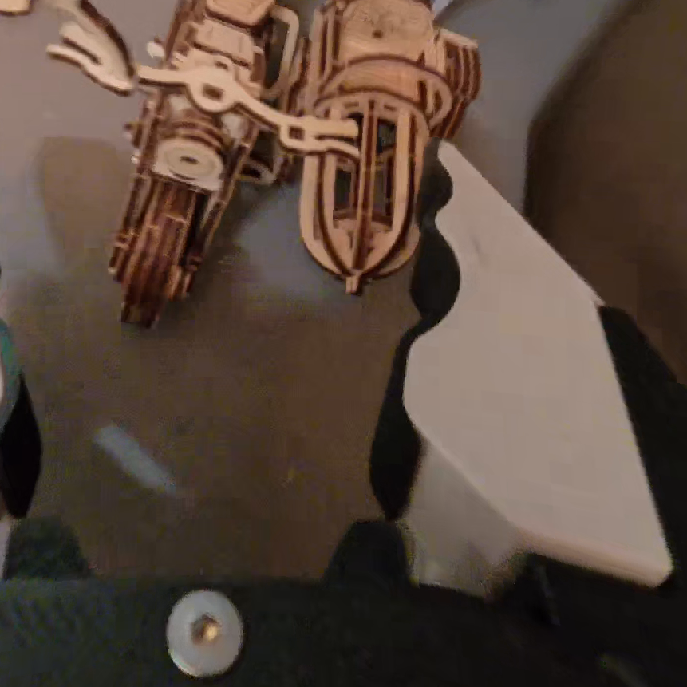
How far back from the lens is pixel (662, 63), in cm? 20.3 cm
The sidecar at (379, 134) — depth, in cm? 15.8 cm
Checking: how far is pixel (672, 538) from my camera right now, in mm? 74 mm
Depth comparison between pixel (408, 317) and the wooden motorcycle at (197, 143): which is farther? Pixel (408, 317)
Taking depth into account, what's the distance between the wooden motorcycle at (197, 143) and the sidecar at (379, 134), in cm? 5.6 cm
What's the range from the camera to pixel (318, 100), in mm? 161 mm
